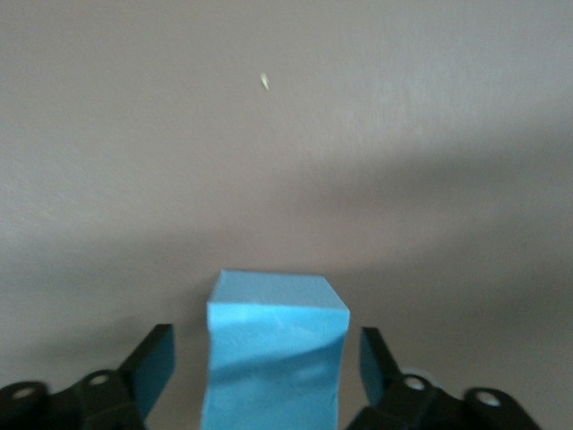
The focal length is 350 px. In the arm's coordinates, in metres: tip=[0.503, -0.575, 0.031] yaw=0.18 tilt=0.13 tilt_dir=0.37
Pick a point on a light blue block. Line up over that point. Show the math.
Light blue block: at (273, 358)
Going straight down, the gripper lands at: (267, 350)
Gap right in the picture ~ 0.002 m
Gap up in the picture ~ 0.004 m
Picture right, in the arm's axes = (cos(yaw), sin(yaw)) = (cos(0.18), sin(0.18)) = (0.984, 0.179)
Picture up, in the arm's axes = (-sin(yaw), cos(yaw)) = (-0.179, 0.984)
Move = gap right * picture right + gap up * picture up = 0.002 * (0.984, 0.179) + 0.004 * (-0.179, 0.984) = (0.001, 0.004) m
Target = tip + move = (0.503, -0.575) + (0.001, 0.004) = (0.504, -0.571) m
Distance to move = sqrt(0.001**2 + 0.004**2) = 0.004 m
Lined up before the move (within 0.02 m)? 0.004 < 0.02, so yes
